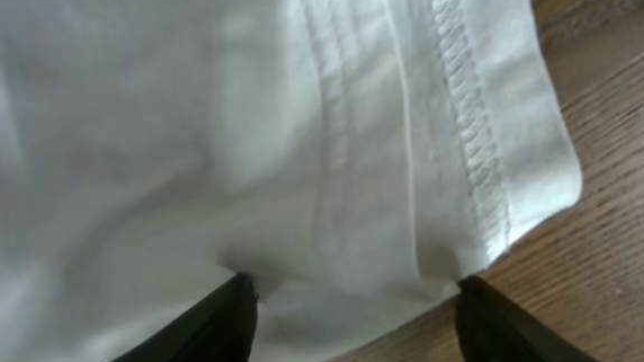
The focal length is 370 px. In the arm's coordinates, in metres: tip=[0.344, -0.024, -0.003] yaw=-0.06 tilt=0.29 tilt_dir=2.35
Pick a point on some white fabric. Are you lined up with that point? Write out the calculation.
White fabric: at (280, 120)
Spot straight below the gripper: (355, 294)
Offset right in the picture ≈ -0.018 m
Offset up in the picture ≈ 0.045 m
Picture right, in the arm's axes = (cos(yaw), sin(yaw)) = (cos(-0.06), sin(-0.06)) = (0.998, -0.060)
Picture up, in the arm's axes = (-sin(yaw), cos(yaw)) = (0.060, 0.998)
Move = offset right * picture right + offset up * picture up = -0.018 * (0.998, -0.060) + 0.045 * (0.060, 0.998) = (-0.015, 0.046) m
Goal = tip + move = (0.344, -0.024) + (-0.015, 0.046) = (0.329, 0.022) m
Length of the move = sqrt((-0.015)^2 + 0.046^2) = 0.048 m
Lined up (within 0.02 m)? 0.048 >= 0.02, so no
